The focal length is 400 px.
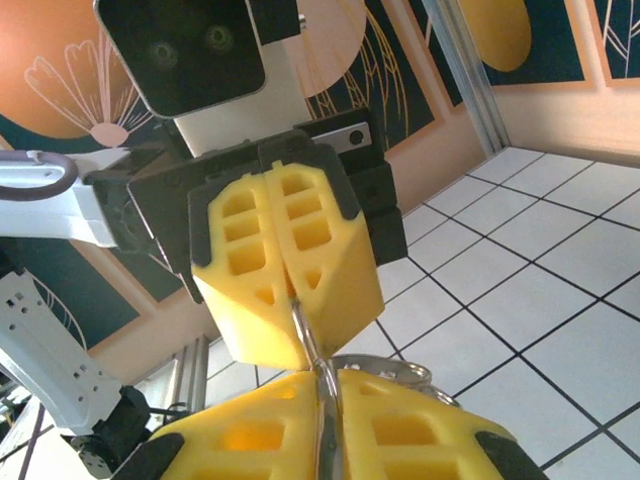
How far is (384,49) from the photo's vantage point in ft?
2.388

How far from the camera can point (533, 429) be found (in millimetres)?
336

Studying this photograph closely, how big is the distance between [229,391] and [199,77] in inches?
22.77

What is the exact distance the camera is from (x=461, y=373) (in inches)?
16.56

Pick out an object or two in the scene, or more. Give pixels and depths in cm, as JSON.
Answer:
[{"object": "aluminium post", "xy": [464, 74], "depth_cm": 75.2}]

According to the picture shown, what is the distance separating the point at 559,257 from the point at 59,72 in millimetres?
773

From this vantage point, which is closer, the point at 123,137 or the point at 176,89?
the point at 176,89

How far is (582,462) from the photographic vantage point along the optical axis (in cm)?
29.8

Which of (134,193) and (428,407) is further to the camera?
(134,193)

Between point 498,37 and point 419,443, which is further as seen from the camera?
point 498,37

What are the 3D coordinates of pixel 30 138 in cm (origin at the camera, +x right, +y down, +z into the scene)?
(-47.5, -16.6, 65.1)

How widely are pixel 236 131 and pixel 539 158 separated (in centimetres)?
66.6

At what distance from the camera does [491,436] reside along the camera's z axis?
0.061m

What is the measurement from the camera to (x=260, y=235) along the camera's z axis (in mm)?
115

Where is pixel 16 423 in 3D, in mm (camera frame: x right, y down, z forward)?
(-762, 462, 989)

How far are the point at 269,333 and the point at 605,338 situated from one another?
0.391 m

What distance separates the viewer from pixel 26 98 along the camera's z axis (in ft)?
2.071

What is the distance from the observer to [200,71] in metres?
0.131
